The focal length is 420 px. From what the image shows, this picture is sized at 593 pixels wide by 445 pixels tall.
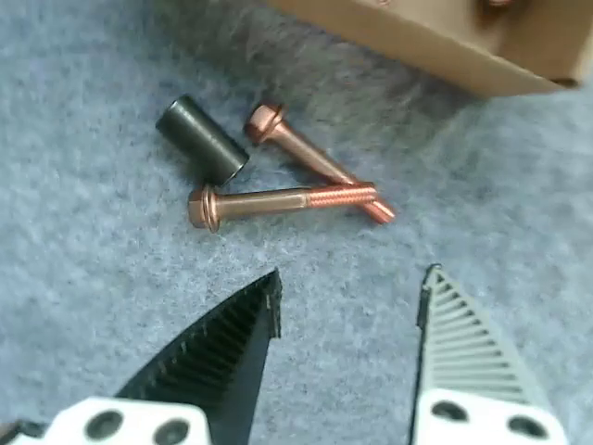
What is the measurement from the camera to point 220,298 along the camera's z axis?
0.185 metres

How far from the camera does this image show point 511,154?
0.186m

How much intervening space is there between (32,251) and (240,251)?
84mm

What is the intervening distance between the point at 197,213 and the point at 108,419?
0.096 m

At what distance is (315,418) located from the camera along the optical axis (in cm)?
20.5

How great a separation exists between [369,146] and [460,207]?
0.051 meters

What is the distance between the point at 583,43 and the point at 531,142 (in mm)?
62

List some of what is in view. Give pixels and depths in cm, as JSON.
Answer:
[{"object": "loose black cylindrical sleeve", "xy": [202, 140], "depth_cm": 15.5}]

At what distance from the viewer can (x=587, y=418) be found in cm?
22.4

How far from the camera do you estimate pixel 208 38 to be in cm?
16.2

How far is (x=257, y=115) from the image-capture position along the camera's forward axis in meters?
0.156

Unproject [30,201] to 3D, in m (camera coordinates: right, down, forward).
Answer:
(-0.106, -0.008, 0.167)

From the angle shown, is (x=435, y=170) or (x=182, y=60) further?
(x=435, y=170)

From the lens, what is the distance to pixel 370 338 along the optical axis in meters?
0.198

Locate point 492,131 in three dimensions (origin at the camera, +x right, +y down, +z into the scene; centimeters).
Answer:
(8.5, -3.9, 18.3)

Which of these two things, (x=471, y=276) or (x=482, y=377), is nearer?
(x=482, y=377)

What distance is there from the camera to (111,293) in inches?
7.05

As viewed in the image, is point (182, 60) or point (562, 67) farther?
point (182, 60)
